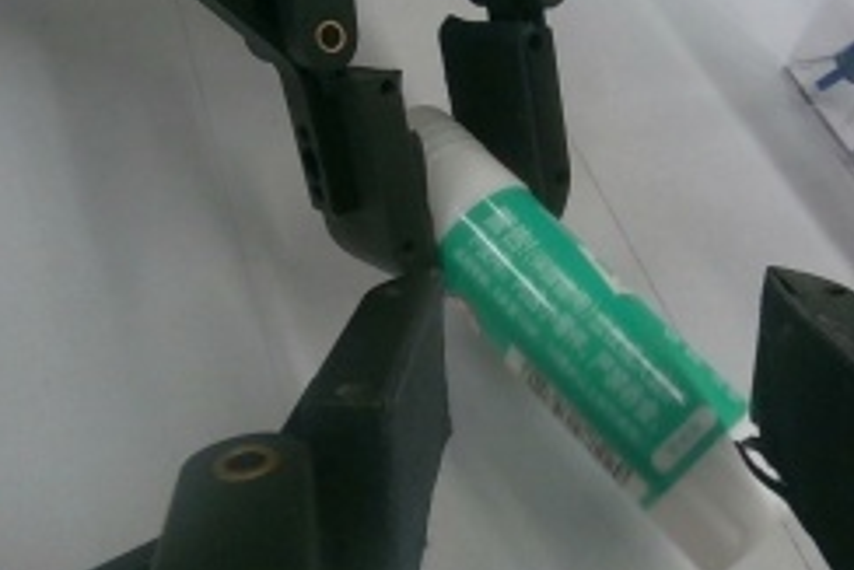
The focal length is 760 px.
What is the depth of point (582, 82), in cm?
22.7
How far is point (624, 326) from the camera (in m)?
0.12
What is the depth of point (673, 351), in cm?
11.6
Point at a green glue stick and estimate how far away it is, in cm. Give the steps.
Position in the image: (593, 351)
Opposite edges: (430, 192), (765, 526)
Apparent size = sqrt((765 - 430)^2 + (526 - 192)^2) = 473 px
Actual size: about 7.7 cm
Depth = focal length * actual size / apparent size = 760 * 7.7 / 473 = 12.4 cm
